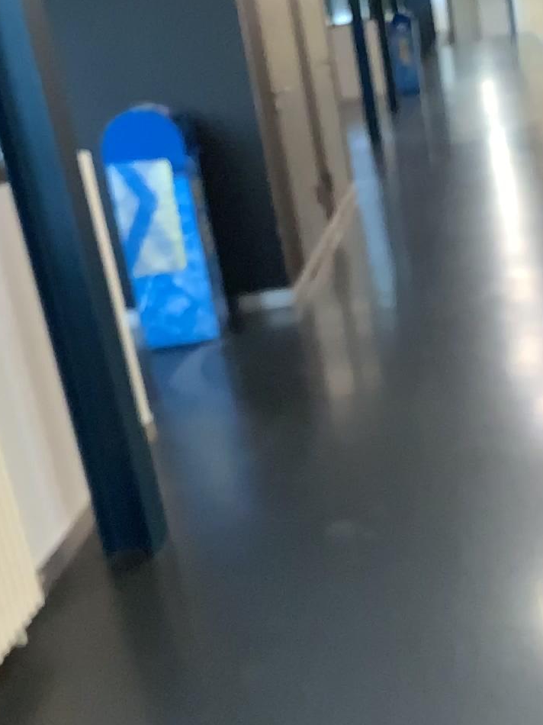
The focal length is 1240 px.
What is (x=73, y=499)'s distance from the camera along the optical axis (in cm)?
367

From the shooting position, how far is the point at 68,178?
3.38m

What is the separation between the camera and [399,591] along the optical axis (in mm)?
3073

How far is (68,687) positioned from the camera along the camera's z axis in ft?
9.54

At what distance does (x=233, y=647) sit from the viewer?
2959 millimetres

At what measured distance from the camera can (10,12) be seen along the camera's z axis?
3.19m

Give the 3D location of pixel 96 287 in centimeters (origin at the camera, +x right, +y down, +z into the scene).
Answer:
(-48, -20, 344)

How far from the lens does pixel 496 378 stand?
4524 mm

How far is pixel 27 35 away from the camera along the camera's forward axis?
10.6 ft

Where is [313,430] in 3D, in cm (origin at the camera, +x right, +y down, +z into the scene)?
(15, 24, 434)

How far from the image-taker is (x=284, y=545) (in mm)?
3479
